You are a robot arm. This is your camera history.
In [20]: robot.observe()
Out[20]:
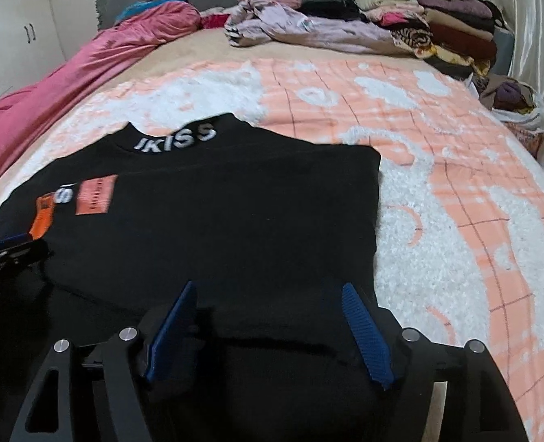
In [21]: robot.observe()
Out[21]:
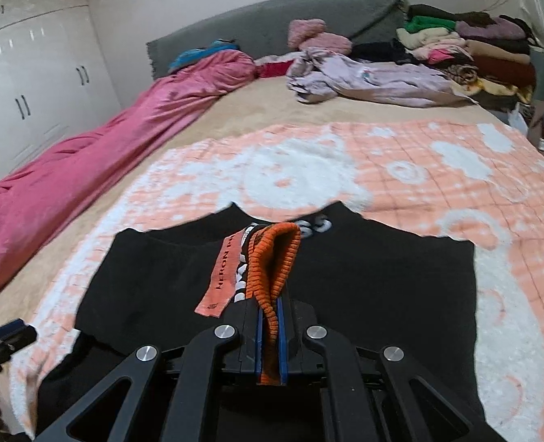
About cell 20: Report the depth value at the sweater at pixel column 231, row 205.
around 17.5cm
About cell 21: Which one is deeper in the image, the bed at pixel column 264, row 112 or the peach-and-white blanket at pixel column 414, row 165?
the bed
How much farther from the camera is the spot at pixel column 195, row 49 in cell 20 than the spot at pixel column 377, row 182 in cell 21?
35.5cm
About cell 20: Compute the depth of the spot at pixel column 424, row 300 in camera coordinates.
around 12.6cm
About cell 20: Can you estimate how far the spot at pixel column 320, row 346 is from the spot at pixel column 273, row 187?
around 11.5cm
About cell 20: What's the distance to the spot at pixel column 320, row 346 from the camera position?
around 10.9cm
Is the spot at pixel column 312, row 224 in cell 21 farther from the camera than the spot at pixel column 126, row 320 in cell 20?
yes
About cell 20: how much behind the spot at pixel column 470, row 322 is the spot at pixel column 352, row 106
around 18.4cm
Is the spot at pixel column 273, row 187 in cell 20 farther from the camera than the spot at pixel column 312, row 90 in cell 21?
no
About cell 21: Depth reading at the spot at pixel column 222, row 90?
around 116.3cm
